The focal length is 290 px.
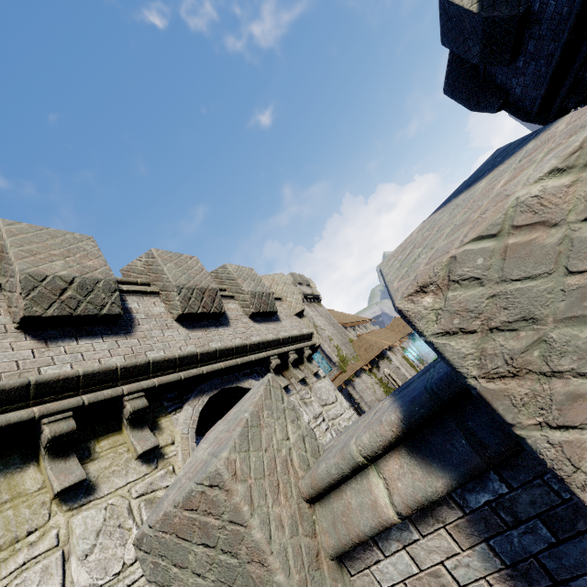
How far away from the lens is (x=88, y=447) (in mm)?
3971

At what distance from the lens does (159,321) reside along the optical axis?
5.89 metres

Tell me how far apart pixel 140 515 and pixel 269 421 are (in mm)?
2675

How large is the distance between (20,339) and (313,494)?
13.9 ft

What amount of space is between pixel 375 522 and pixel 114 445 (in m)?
3.88

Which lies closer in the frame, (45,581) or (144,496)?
(45,581)

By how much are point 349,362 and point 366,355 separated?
10.0ft

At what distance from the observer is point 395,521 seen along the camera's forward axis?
192cm

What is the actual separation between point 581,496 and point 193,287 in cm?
655

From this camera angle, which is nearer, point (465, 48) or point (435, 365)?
point (435, 365)

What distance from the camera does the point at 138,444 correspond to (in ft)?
14.0

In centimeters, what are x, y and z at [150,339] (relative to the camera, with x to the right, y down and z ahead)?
(-263, 85, 540)

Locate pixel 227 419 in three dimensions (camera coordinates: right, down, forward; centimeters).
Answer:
(-73, 139, 324)

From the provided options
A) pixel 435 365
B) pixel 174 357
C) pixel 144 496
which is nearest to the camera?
pixel 435 365

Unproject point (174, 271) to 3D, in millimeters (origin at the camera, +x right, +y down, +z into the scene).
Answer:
(-2659, -483, 6570)

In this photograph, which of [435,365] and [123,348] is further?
[123,348]

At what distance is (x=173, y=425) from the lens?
16.5ft

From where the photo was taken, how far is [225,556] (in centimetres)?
202

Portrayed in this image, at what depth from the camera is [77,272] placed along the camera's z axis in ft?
15.4

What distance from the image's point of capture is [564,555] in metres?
1.58

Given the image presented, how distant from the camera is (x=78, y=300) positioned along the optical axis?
452 centimetres

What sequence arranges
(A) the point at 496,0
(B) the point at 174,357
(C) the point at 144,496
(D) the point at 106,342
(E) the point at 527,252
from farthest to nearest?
(A) the point at 496,0 → (B) the point at 174,357 → (D) the point at 106,342 → (C) the point at 144,496 → (E) the point at 527,252

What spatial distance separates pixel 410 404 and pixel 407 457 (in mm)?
359
